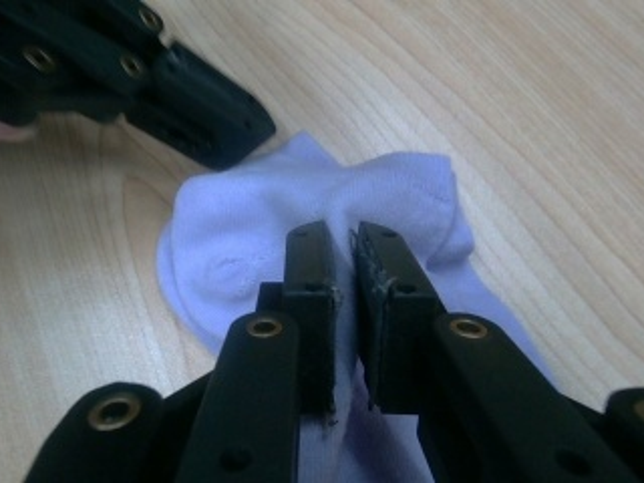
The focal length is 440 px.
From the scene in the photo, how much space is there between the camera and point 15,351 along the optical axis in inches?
5.25

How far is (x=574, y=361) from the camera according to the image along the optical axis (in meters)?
0.131

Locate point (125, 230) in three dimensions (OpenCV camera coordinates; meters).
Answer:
(-0.069, -0.004, 0.149)

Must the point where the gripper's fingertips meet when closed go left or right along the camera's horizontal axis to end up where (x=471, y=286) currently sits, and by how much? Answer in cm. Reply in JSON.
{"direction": "right", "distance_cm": 4.0}

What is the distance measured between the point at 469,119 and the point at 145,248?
0.126 m

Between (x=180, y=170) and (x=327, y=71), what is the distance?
0.071 m

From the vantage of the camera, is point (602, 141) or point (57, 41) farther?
point (602, 141)

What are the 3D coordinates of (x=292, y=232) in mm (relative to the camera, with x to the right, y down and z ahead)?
(-7, -2, 99)

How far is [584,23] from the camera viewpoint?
0.183m

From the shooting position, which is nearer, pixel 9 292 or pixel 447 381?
pixel 447 381

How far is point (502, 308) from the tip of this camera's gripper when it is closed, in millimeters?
58

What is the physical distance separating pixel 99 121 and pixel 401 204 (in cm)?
8.4

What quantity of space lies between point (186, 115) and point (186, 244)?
37 millimetres

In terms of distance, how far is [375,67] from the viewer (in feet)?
0.577

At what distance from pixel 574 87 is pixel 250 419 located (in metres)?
0.177

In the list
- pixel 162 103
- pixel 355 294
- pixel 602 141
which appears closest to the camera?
pixel 355 294

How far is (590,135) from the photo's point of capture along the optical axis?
0.162 meters

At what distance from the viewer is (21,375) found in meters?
0.130

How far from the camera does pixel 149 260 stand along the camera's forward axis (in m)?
0.145

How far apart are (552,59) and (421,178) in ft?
0.353

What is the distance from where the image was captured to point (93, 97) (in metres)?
0.107

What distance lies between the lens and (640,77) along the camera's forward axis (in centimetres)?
17.2

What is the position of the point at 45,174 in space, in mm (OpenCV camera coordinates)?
(-105, -25, 159)

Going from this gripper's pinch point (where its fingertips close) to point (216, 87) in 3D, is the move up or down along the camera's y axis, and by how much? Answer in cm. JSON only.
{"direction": "up", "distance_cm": 5.1}

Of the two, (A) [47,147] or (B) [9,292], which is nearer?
(B) [9,292]

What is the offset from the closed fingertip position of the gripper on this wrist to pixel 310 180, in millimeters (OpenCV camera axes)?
(-6, -23, 8)

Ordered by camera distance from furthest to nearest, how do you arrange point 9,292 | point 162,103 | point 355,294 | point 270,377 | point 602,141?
point 602,141
point 9,292
point 162,103
point 355,294
point 270,377
